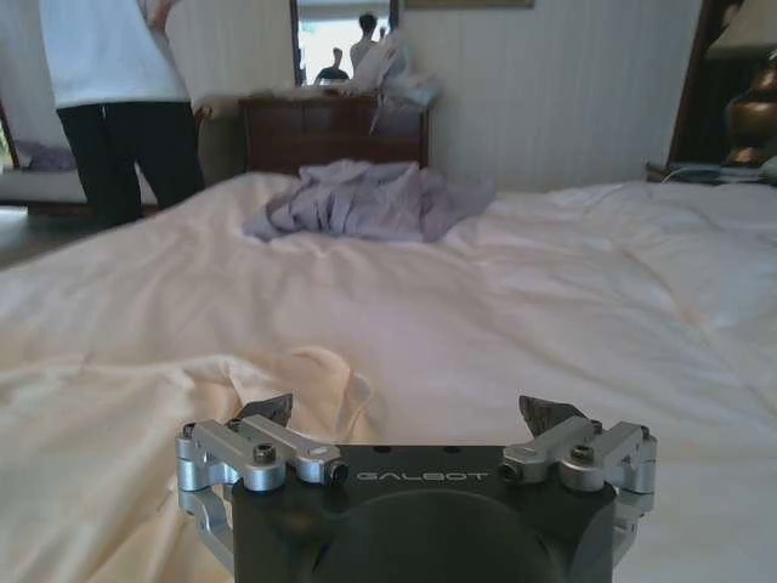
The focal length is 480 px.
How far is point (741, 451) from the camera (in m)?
0.372
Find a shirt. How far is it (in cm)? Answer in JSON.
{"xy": [106, 57], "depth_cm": 123.2}
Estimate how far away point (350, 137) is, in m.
2.871
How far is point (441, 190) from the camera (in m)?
1.193
